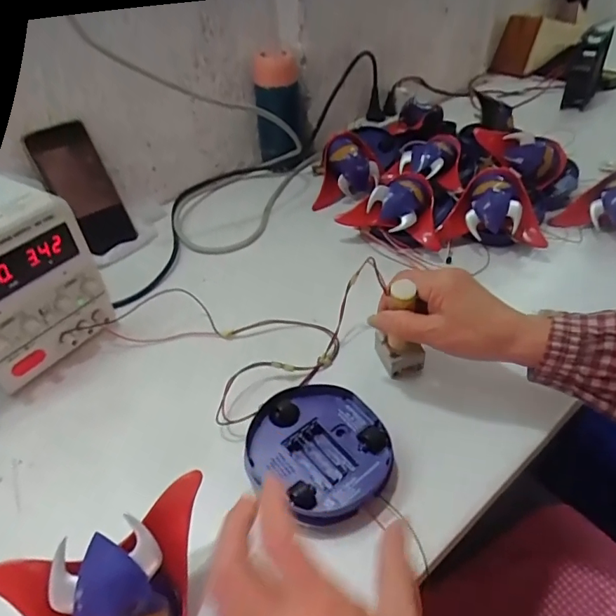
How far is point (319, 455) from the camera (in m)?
0.366
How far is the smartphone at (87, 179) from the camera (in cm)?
62.2
